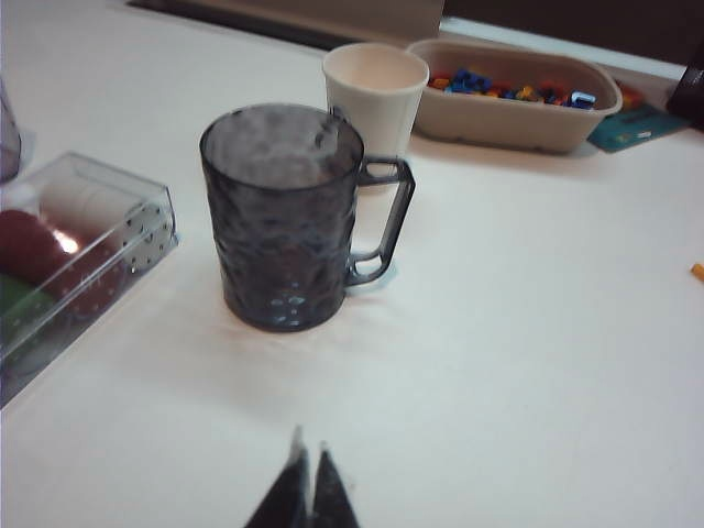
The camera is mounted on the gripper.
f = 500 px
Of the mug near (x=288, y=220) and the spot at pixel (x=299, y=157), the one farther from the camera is the spot at pixel (x=299, y=157).
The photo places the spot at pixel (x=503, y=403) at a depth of 25.9 centimeters.
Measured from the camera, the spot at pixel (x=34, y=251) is 25.3 centimeters away.
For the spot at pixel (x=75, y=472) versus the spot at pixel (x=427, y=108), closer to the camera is the spot at pixel (x=75, y=472).
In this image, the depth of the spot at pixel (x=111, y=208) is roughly 28.2 centimeters.
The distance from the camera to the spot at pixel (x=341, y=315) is 29.1 centimeters.
